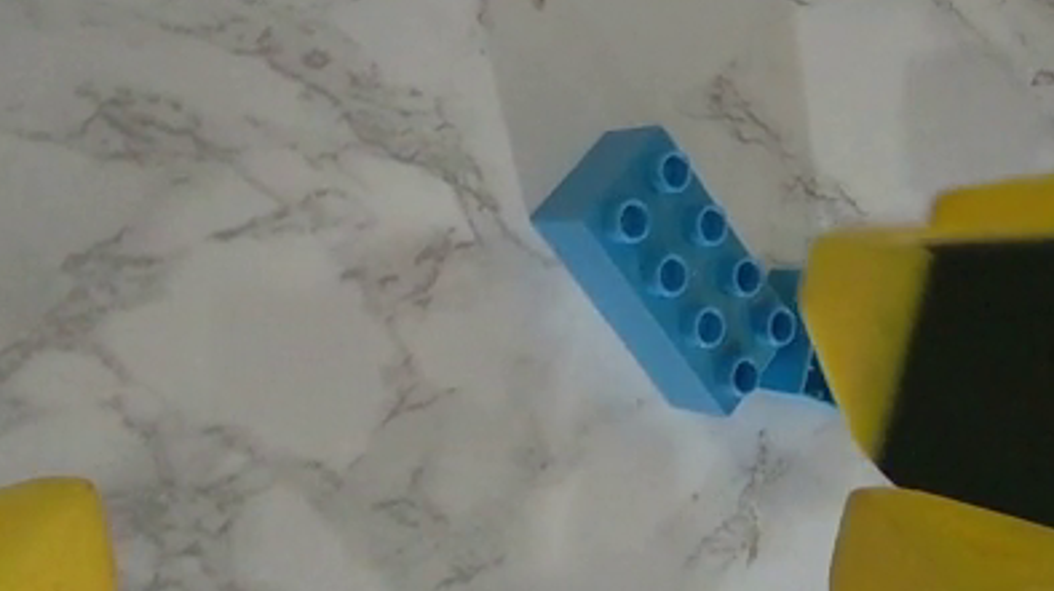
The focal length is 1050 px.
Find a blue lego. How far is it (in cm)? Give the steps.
Pixel: (654, 250)
Edges: (621, 336), (743, 244)
Span in the image = sqrt((743 - 621)**2 + (336 - 244)**2) = 153 px
True span ~ 3.5 cm
Distance from the camera = focal length * true span / span in the image = 1050 * 3.5 / 153 = 24.0 cm
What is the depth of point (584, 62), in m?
0.25
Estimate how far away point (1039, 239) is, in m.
0.14
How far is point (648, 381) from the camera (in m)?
0.26
